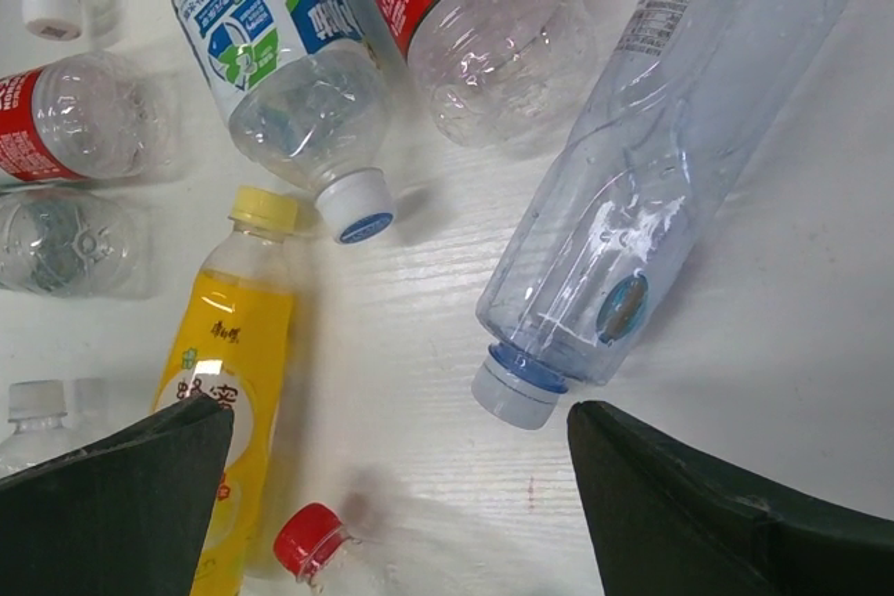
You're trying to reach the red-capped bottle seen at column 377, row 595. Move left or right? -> left
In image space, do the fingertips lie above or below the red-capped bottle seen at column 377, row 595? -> above
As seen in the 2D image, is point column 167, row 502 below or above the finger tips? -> below
